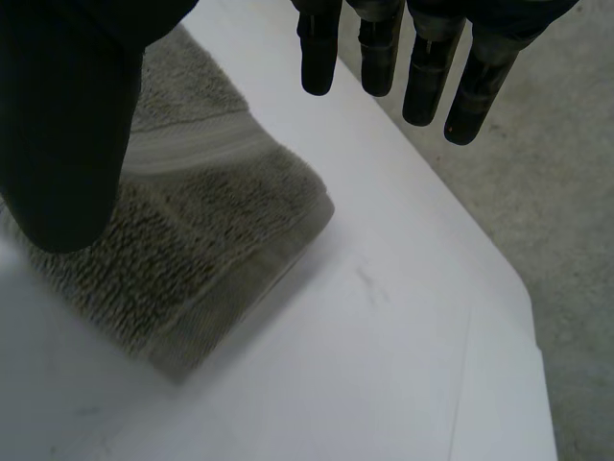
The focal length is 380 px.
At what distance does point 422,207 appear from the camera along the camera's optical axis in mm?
460

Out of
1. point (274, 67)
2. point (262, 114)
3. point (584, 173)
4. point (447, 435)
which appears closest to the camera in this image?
point (447, 435)

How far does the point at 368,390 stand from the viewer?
0.217 meters

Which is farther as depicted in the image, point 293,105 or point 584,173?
point 584,173

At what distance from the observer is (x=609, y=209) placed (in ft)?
1.718

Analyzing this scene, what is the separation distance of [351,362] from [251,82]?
0.250m

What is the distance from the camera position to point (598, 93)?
1.595 ft

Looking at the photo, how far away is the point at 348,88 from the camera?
541 millimetres

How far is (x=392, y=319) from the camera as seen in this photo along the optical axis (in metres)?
0.274

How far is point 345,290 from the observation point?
25.6 cm

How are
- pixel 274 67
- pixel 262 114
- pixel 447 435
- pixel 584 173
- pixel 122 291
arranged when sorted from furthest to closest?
pixel 584 173, pixel 274 67, pixel 262 114, pixel 447 435, pixel 122 291

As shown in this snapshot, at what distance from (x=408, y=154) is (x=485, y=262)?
0.187 metres

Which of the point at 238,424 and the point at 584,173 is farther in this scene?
the point at 584,173

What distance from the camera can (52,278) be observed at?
13.9cm

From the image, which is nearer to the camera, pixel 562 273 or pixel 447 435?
pixel 447 435

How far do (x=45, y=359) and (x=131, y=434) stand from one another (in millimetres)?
38

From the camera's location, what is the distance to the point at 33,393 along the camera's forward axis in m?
0.117

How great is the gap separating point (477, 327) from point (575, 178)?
12.49 inches

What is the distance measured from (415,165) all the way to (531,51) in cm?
21.0

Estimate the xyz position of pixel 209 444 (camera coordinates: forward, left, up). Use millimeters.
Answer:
(144, 36, -83)

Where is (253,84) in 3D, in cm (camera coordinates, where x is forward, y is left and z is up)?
(33.7, 4.5, 12.8)

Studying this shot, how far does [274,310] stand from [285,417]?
53mm

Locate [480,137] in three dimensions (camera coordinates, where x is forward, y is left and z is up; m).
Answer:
(0.564, -0.265, 0.134)
